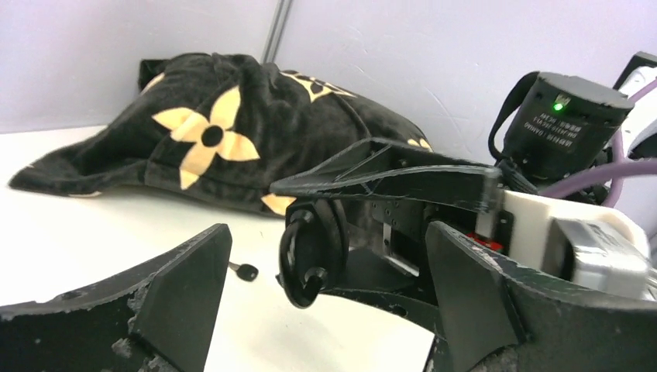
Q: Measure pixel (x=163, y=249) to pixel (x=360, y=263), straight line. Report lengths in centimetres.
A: ~33.3 centimetres
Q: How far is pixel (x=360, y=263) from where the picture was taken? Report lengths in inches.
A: ~8.8 inches
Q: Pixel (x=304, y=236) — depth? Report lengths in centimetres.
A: ~17.4 centimetres
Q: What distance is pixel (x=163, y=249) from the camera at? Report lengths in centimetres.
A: ~44.6 centimetres
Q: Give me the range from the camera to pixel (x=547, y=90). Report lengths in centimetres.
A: ~19.8 centimetres
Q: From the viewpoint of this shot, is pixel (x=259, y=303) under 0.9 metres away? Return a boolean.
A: True
